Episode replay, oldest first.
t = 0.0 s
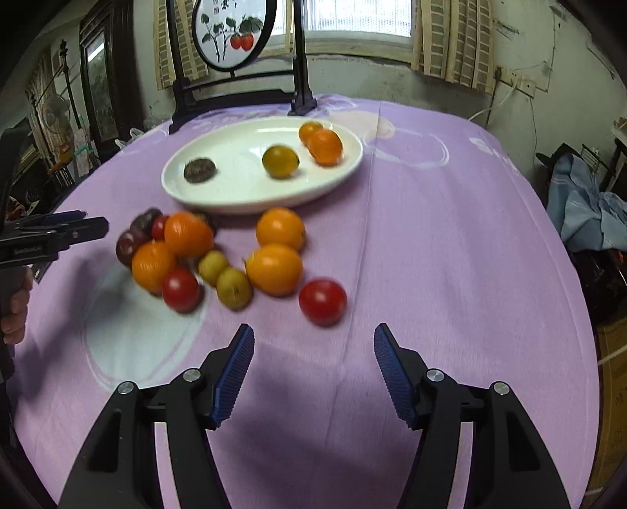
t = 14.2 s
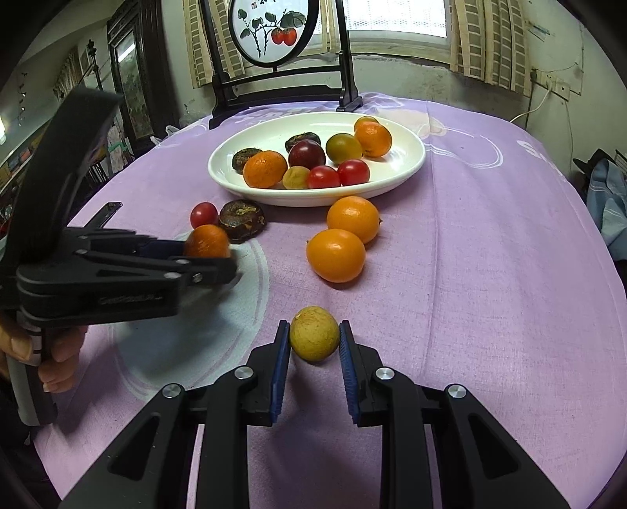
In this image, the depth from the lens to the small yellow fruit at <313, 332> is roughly 10.8 cm.
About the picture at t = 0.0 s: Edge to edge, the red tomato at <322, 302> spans 3.2 cm.
